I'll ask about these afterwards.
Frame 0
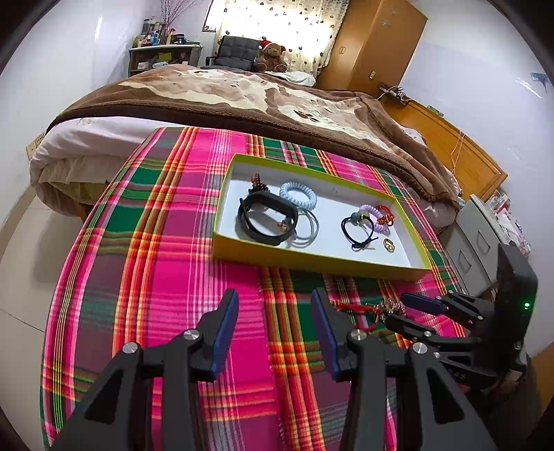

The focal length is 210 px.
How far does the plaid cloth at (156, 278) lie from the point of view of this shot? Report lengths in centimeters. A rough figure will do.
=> 16 cm
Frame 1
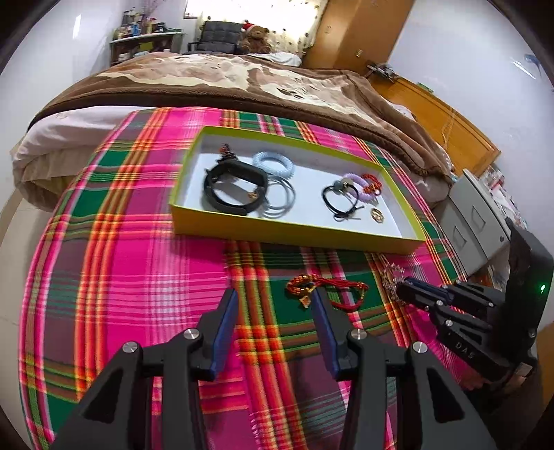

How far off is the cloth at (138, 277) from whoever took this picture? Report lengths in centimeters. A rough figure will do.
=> 14 cm
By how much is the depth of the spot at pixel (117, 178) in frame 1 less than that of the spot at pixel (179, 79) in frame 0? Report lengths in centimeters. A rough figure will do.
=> 56 cm
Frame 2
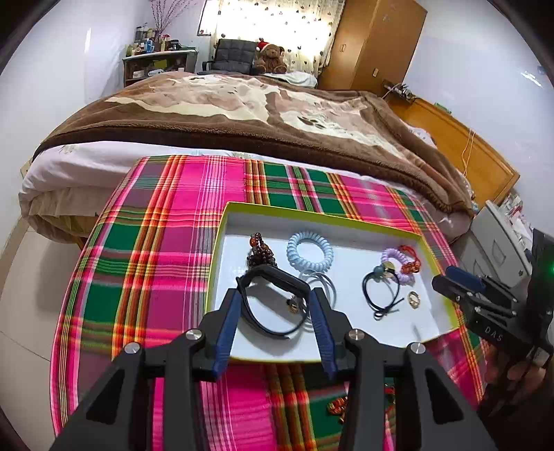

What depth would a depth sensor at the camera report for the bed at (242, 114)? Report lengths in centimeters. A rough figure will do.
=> 62 cm
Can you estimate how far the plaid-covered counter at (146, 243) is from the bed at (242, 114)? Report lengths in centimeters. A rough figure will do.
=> 60 cm
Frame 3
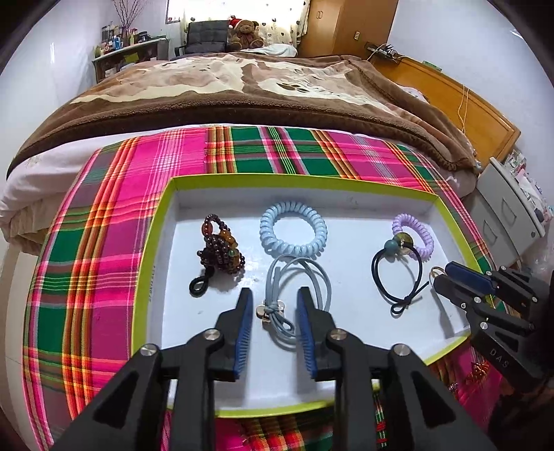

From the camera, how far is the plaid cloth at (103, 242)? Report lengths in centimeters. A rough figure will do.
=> 14 cm
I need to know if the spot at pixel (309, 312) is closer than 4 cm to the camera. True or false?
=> false
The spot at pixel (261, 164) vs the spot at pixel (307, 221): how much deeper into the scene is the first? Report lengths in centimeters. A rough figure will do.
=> 4 cm
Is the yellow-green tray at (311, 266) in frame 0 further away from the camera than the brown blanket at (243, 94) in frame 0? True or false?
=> false
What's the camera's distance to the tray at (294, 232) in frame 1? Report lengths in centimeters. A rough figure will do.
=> 18 cm
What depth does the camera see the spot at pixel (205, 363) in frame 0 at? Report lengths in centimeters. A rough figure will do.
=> 7 cm
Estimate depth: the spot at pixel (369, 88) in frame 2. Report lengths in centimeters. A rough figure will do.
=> 145 cm
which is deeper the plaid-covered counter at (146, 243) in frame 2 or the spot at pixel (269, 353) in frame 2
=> the plaid-covered counter at (146, 243) in frame 2
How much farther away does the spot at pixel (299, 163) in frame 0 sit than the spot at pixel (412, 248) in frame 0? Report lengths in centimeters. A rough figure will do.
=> 9 cm
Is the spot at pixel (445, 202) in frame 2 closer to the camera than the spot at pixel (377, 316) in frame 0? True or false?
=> false
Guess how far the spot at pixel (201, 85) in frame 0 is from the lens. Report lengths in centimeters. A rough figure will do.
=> 73 cm
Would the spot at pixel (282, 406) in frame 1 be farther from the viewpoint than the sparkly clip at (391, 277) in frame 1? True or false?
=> false
